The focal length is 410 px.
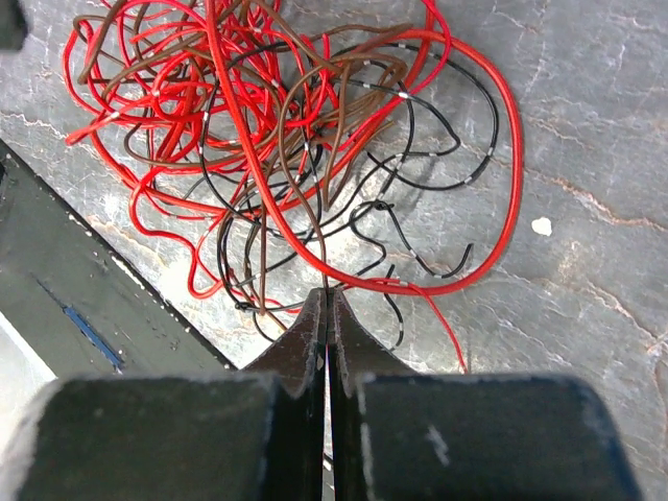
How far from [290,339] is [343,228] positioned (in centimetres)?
9.2

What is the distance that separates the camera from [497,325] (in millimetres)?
162

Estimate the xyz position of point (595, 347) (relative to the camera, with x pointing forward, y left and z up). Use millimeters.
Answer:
(149, -97, -35)

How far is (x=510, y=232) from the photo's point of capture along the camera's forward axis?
0.155 m

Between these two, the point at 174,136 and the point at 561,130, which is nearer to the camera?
the point at 561,130

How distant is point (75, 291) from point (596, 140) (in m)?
0.302

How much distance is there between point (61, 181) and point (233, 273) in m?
0.150

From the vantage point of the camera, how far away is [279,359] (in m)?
0.086

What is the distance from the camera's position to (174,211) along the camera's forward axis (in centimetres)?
22.7

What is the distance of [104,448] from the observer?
0.100 feet

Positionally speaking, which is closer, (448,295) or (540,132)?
(540,132)

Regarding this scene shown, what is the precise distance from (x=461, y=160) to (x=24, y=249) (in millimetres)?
301

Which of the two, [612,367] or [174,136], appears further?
[174,136]

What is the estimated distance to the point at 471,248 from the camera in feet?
0.533

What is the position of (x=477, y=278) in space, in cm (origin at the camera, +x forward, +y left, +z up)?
(16.0, -5.7, -1.1)

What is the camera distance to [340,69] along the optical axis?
154 millimetres

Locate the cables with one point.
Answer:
(261, 157)

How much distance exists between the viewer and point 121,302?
25.5 cm
